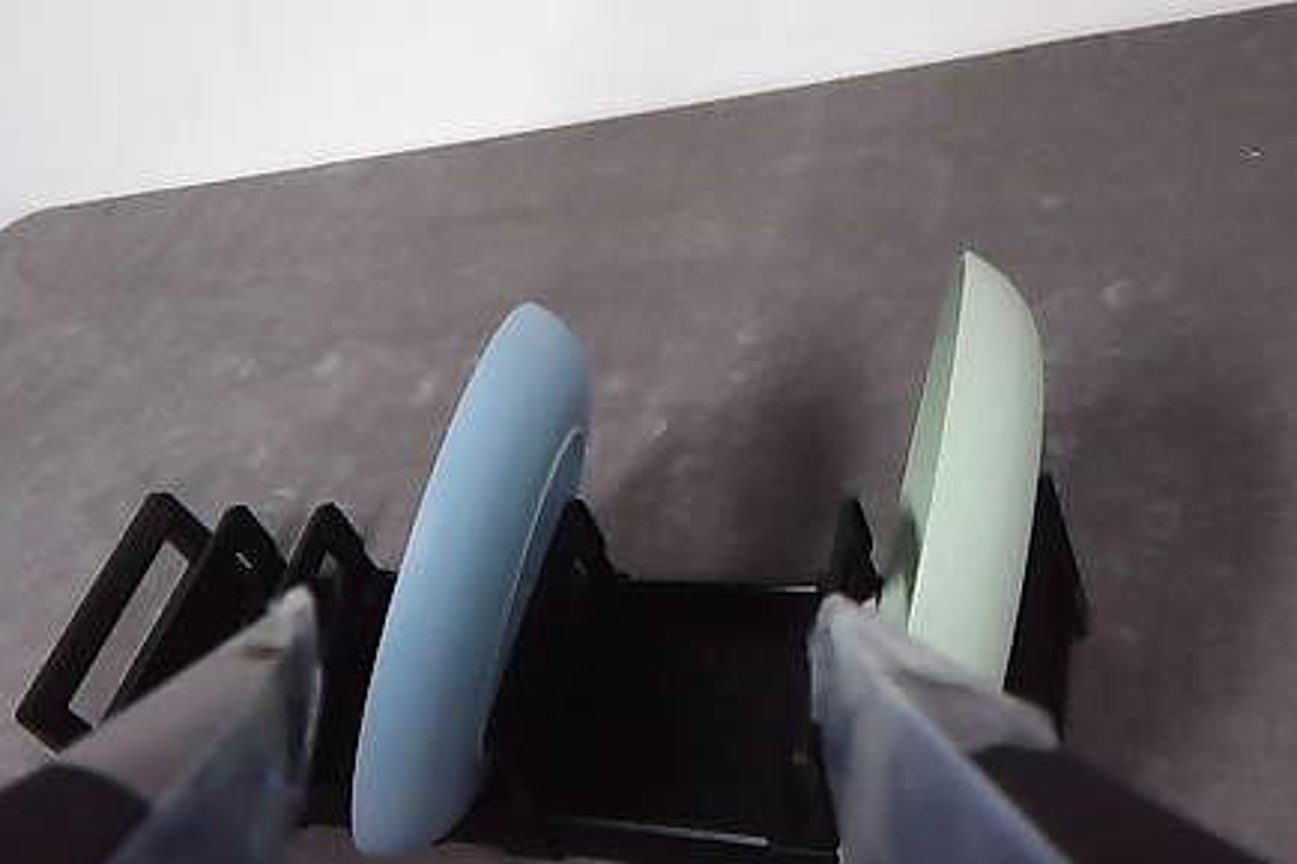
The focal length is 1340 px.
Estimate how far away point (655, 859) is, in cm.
47.8
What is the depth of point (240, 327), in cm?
83.6
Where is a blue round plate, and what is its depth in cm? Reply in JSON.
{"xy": [464, 578], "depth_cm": 38.5}
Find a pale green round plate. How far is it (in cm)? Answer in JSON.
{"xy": [963, 467], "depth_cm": 31.6}
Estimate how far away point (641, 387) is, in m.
0.657
